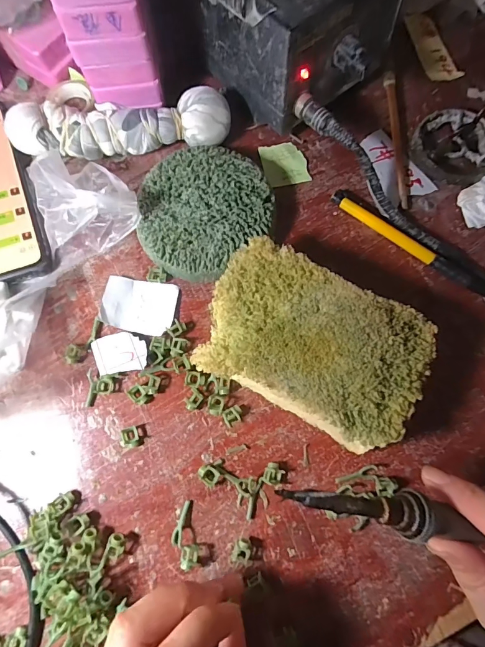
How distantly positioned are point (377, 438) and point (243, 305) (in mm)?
111

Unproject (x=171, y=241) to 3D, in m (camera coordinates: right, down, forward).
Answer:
(-0.050, -0.058, 0.259)

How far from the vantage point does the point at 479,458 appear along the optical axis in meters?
0.244

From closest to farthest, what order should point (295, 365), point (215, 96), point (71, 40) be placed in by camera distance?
point (295, 365)
point (71, 40)
point (215, 96)

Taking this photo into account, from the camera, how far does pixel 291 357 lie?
21.9 centimetres

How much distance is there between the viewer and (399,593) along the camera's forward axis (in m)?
0.226

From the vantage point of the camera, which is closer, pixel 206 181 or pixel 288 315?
pixel 288 315

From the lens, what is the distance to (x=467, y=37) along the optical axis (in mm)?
329

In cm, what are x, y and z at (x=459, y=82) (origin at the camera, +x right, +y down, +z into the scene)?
(18.8, -20.9, 31.9)

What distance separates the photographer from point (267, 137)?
30.7cm

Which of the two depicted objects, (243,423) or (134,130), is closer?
(243,423)

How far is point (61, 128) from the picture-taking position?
0.897ft

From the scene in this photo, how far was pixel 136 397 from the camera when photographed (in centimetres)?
25.2

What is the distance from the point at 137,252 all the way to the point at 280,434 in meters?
0.172

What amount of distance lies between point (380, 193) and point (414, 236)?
42mm

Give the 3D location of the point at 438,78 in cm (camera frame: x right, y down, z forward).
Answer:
(17.1, -21.4, 32.0)

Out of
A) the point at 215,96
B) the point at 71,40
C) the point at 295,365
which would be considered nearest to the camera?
the point at 295,365

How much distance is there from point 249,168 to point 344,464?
22.1 centimetres

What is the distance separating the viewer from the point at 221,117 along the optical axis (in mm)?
281

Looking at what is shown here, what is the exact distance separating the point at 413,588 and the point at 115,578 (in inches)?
7.25

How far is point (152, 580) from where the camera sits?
0.743 feet

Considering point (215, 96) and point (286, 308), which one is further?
point (215, 96)

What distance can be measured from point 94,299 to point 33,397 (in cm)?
7.9
